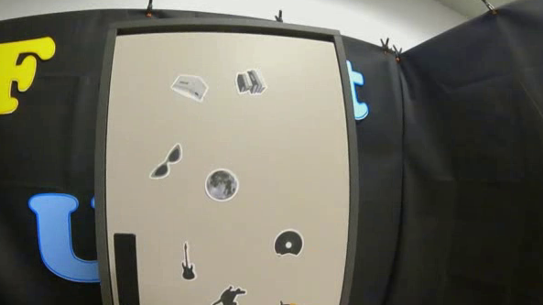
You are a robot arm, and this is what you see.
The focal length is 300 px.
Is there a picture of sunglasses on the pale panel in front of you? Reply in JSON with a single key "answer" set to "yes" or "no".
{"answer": "yes"}
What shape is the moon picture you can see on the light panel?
round
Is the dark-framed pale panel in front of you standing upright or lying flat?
standing upright
How much distance separates the camera from the closed cabinet door at pixel column 228, row 226? (Unit: cm)
37.9 centimetres
